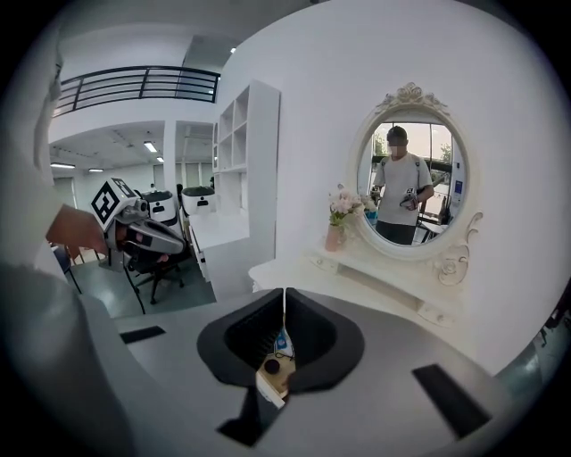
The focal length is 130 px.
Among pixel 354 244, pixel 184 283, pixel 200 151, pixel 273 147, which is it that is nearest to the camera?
pixel 354 244

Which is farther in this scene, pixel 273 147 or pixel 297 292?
pixel 273 147

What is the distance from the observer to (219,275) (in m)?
0.901

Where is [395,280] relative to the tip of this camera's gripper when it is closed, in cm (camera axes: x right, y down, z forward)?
(42.5, 16.2, 31.2)

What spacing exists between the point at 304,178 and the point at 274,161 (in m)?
0.307

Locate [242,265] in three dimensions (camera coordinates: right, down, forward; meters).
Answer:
(-0.344, 0.319, 1.009)

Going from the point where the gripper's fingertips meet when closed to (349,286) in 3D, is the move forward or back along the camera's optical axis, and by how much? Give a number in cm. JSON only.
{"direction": "forward", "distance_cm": 42.8}

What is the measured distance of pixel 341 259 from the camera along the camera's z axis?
0.577 metres

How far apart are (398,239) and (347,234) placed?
234mm

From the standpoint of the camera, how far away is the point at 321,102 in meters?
0.602

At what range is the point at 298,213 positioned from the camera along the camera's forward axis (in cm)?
91.1

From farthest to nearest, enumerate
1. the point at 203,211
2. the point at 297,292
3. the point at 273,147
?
the point at 203,211 → the point at 273,147 → the point at 297,292

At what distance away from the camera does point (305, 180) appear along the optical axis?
0.815m

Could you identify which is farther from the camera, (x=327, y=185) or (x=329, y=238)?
(x=327, y=185)

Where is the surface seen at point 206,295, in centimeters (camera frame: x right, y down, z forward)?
(-85.6, 76.5, 124.2)

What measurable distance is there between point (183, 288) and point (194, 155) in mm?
4514

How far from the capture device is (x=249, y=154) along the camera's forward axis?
82.3cm

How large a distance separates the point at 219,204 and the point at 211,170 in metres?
4.643

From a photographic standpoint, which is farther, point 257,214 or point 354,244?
point 257,214

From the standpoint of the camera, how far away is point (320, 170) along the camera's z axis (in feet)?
2.346

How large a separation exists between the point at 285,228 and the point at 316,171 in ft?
1.573

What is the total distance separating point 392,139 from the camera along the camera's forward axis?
1.406 ft

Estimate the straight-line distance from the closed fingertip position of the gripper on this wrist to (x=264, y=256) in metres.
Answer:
1.074

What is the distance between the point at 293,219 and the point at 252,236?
1.121 ft

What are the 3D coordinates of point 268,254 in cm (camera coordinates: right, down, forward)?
(-16.0, 26.3, 116.4)

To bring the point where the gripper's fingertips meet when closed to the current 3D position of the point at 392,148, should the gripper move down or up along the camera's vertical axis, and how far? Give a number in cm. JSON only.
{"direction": "up", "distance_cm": 37.0}

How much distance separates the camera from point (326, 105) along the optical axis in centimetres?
58.6
